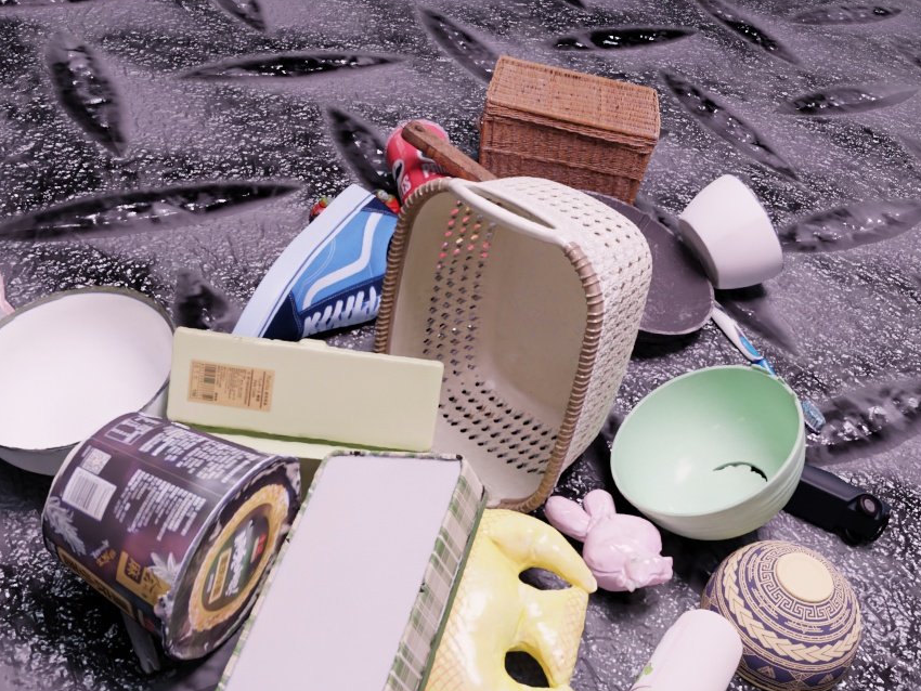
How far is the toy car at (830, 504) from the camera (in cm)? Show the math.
Edges: (796, 487), (884, 530)
Actual size ≈ 7.9 cm
Size in pixels = √((884 − 796)² + (530 − 487)²) = 98 px
Focal length ≈ 990 px
Depth = focal length × actual size ÷ size in pixels = 990 × 7.9 ÷ 98 = 79.8 cm
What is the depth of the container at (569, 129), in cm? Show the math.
Edges: (483, 111), (653, 148)
Actual size ≈ 19.4 cm
Size in pixels = √((653 − 483)² + (148 − 111)²) = 174 px
Depth = focal length × actual size ÷ size in pixels = 990 × 19.4 ÷ 174 = 110.4 cm
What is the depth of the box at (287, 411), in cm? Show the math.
Edges: (167, 397), (434, 437)
Actual size ≈ 19.1 cm
Size in pixels = √((434 − 167)² + (437 − 397)²) = 270 px
Depth = focal length × actual size ÷ size in pixels = 990 × 19.1 ÷ 270 = 70.0 cm
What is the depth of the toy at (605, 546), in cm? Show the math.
Edges: (557, 495), (632, 591)
Actual size ≈ 8.9 cm
Size in pixels = √((632 − 557)² + (591 − 495)²) = 122 px
Depth = focal length × actual size ÷ size in pixels = 990 × 8.9 ÷ 122 = 72.2 cm
